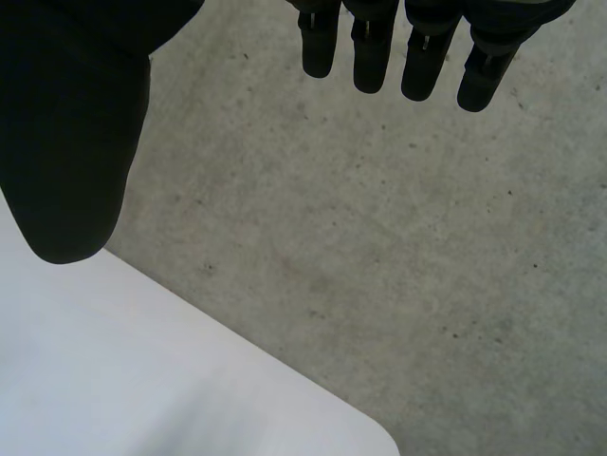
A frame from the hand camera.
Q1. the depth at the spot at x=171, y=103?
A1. ~654 mm.

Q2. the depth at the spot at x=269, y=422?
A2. ~494 mm.

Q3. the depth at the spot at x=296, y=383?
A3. ~635 mm.

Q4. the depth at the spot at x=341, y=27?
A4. ~621 mm.

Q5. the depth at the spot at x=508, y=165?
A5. ~622 mm.

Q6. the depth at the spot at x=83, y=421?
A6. ~340 mm.

